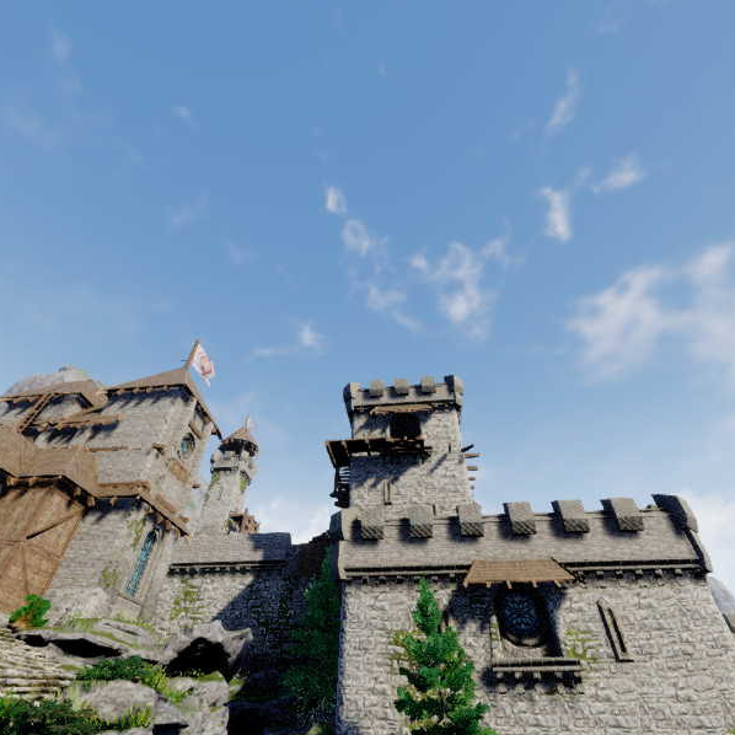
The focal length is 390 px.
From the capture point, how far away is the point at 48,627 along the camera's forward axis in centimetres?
1872

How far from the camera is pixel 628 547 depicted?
2227 centimetres

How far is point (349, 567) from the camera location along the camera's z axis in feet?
76.6

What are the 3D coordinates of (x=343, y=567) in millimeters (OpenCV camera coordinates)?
(-1405, 11892, 23376)

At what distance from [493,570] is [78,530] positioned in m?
24.7

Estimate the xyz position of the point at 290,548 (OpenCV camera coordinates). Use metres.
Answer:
(-7.36, 17.54, 37.95)

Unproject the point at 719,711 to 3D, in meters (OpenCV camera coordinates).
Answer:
(15.82, 15.48, 17.79)

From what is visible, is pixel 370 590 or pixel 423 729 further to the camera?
pixel 370 590

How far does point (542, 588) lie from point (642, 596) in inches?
197

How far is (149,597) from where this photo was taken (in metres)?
25.2

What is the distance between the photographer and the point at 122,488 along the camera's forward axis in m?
25.5

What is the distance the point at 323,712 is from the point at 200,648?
957cm

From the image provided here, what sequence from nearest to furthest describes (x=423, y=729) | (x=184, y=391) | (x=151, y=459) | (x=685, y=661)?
1. (x=423, y=729)
2. (x=685, y=661)
3. (x=151, y=459)
4. (x=184, y=391)

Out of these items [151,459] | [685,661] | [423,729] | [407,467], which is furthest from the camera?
[407,467]

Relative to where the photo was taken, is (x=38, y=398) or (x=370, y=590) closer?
(x=370, y=590)

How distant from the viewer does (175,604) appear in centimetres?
3590

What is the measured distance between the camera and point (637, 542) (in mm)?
22397

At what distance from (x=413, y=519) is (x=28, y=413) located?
98.0ft

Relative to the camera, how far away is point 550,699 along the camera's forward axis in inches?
737

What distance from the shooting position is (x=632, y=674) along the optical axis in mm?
18973

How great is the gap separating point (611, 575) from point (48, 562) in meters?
31.2

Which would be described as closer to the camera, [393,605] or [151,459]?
[393,605]

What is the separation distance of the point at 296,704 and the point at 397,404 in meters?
23.9
